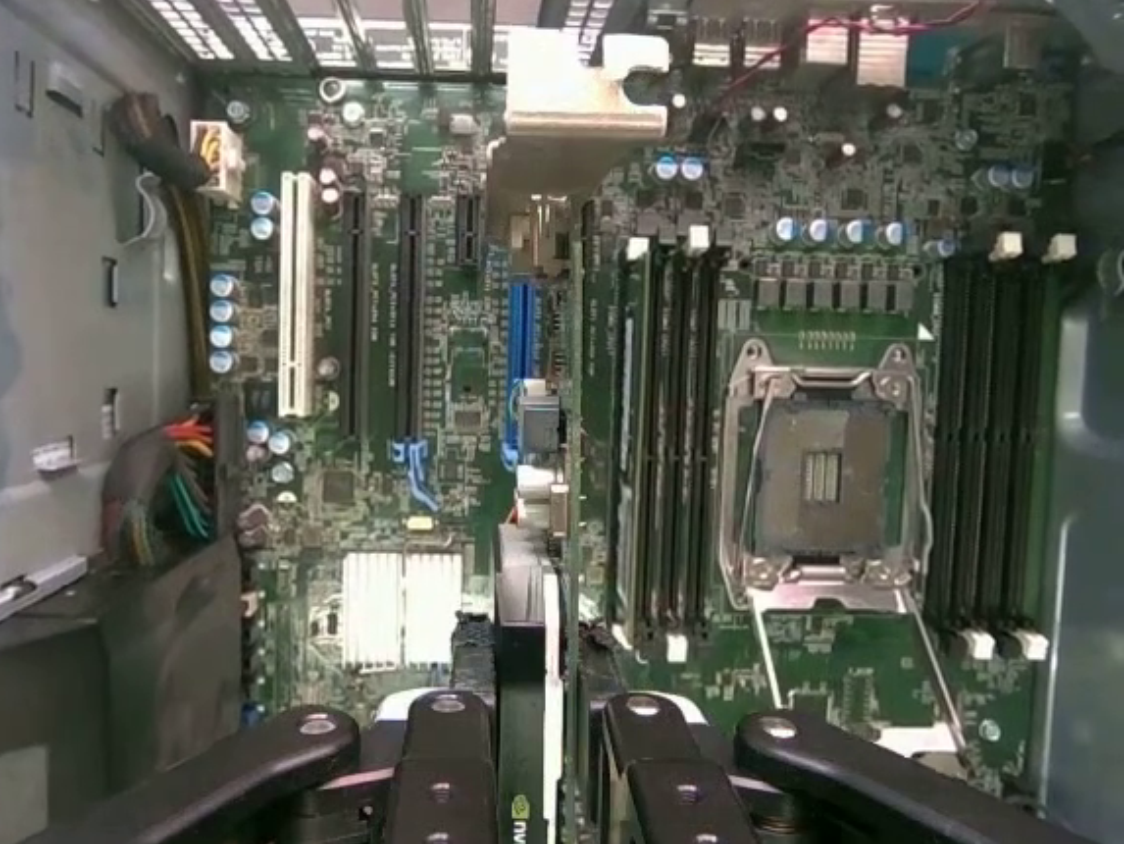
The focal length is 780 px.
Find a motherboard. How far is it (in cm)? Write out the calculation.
Pixel: (791, 322)
Edge pixels: (248, 428), (1046, 428)
Apparent span = 1046 − 248 = 798 px
Actual span ≈ 30.2 cm
Depth = focal length × actual span / apparent span = 780 × 30.2 / 798 = 29.5 cm
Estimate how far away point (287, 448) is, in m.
0.28
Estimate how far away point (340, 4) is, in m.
0.23
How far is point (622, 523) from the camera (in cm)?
28.2
